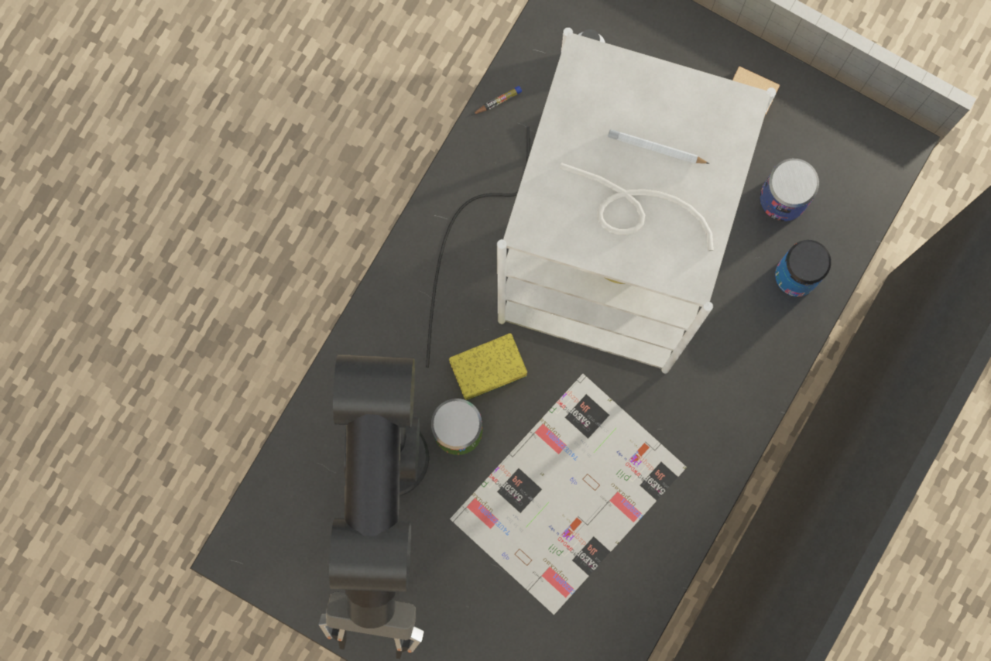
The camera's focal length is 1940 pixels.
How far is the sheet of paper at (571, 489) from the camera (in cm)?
292.0
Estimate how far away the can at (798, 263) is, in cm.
282.2
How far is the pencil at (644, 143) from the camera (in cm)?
234.6
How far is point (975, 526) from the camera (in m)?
3.849
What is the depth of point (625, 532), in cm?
290.4
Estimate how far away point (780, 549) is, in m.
3.130
